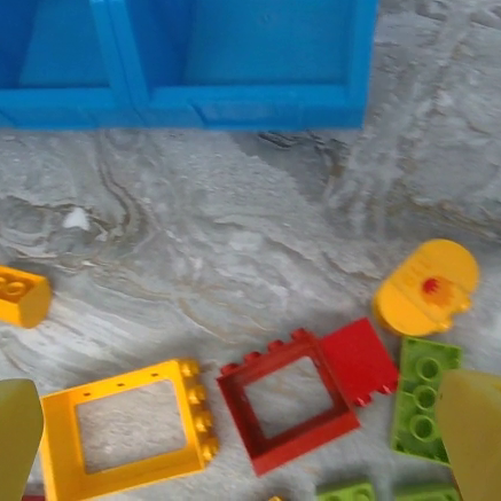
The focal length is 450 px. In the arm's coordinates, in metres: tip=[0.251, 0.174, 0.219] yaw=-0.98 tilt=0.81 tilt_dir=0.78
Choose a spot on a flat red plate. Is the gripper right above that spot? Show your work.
Flat red plate: pixel (360, 358)
Going straight down, the gripper lands at: (299, 389)
Error right in the picture ~ 0.037 m
Error up in the picture ~ 0.016 m
Picture right, in the arm's axes = (cos(yaw), sin(yaw)) = (cos(-0.98), sin(-0.98)) = (0.557, -0.830)
Picture up, in the arm's axes = (-sin(yaw), cos(yaw)) = (0.830, 0.557)
Move = error right * picture right + error up * picture up = 0.037 * (0.557, -0.830) + 0.016 * (0.830, 0.557) = (0.034, -0.022) m
New position = tip + move = (0.251, 0.174) + (0.034, -0.022) = (0.285, 0.152) m
Distance to move = sqrt(0.034**2 + (-0.022)**2) = 0.040 m
Lined up (within 0.02 m)? 0.040 >= 0.02, so no
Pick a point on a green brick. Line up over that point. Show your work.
Green brick: pixel (423, 396)
Going straight down, the gripper lands at: (299, 389)
Error right in the picture ~ 0.070 m
Error up in the picture ~ -0.005 m
Picture right, in the arm's axes = (cos(yaw), sin(yaw)) = (cos(-0.98), sin(-0.98)) = (0.557, -0.830)
Picture up, in the arm's axes = (-sin(yaw), cos(yaw)) = (0.830, 0.557)
Move = error right * picture right + error up * picture up = 0.070 * (0.557, -0.830) + (-0.005) * (0.830, 0.557) = (0.035, -0.061) m
New position = tip + move = (0.251, 0.174) + (0.035, -0.061) = (0.286, 0.113) m
Distance to move = sqrt(0.035**2 + (-0.061)**2) = 0.070 m
Lined up to begin with (within 0.02 m)? 0.070 >= 0.02, so no
